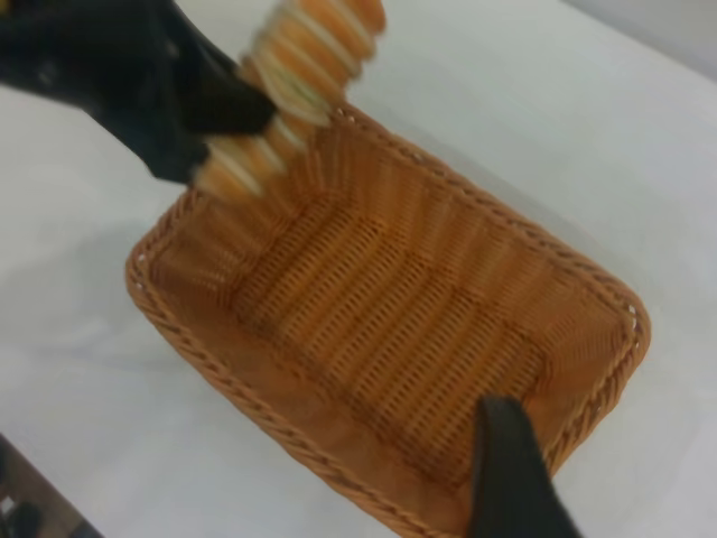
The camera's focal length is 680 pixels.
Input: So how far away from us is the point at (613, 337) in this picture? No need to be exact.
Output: Roughly 0.41 meters from the viewpoint.
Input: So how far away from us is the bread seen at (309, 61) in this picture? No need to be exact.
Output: Maybe 0.33 meters.
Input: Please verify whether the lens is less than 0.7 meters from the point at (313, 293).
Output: yep
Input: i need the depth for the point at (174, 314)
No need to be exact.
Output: The depth is 0.43 meters.
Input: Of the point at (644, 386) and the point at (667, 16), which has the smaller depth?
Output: That would be the point at (644, 386).
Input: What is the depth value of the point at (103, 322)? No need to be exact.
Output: Roughly 0.53 meters.
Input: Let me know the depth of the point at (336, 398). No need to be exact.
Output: It's roughly 0.48 meters from the lens.
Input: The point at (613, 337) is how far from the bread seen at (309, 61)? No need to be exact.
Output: Somewhere around 0.24 meters.
